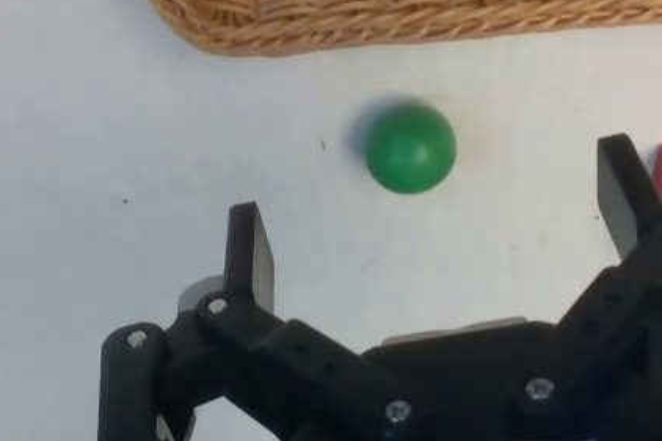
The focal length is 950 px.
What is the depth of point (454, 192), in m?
0.51
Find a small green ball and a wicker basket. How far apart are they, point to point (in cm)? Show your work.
Small green ball: pixel (408, 145), depth ≈ 44.4 cm
Wicker basket: pixel (281, 8), depth ≈ 38.0 cm
Difference across the image ≈ 7.1 cm
Depth difference = 44.4 − 38.0 = 6.4 cm
Straight-line distance = √(difference across the image² + depth difference²) = √(7.1² + 6.4²) = 9.6 cm
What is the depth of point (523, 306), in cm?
56.1
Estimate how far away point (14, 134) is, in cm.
49.1
